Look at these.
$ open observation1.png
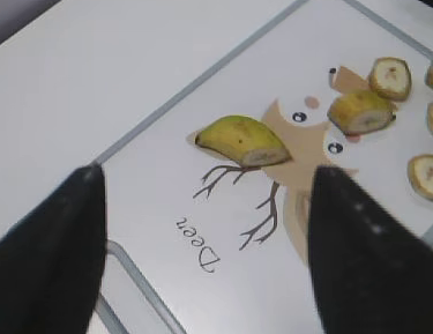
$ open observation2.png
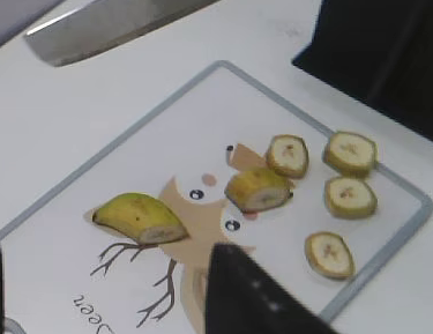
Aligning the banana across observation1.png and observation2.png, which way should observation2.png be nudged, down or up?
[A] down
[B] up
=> [B]
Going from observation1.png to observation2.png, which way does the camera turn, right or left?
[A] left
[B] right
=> [B]
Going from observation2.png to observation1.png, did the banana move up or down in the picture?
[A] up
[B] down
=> [A]
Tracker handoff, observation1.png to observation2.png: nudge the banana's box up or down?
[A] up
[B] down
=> [B]
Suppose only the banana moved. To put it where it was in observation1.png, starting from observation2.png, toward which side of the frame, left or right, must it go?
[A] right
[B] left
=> [A]
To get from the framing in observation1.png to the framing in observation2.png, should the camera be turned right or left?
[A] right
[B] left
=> [A]
